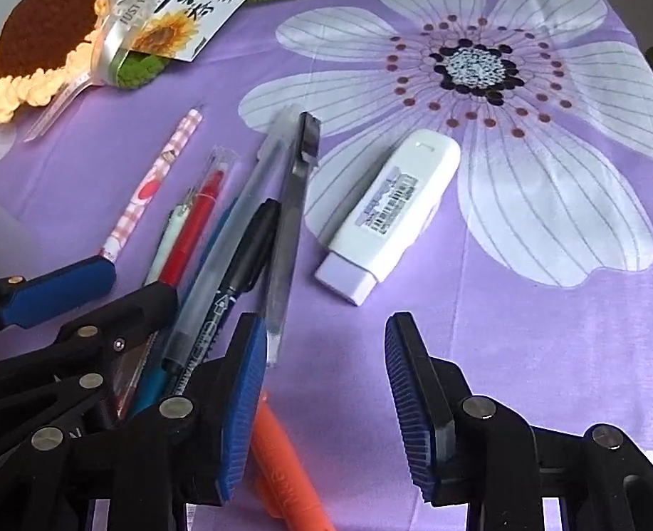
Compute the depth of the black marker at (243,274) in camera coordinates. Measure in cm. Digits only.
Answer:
17.6
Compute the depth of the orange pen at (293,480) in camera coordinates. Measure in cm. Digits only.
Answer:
13.1
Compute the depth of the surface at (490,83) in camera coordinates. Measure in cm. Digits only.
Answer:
20.3
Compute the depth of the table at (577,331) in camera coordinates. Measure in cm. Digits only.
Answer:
13.9
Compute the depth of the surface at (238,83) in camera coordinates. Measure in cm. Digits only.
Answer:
25.0
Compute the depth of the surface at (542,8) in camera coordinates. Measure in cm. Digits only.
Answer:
21.8
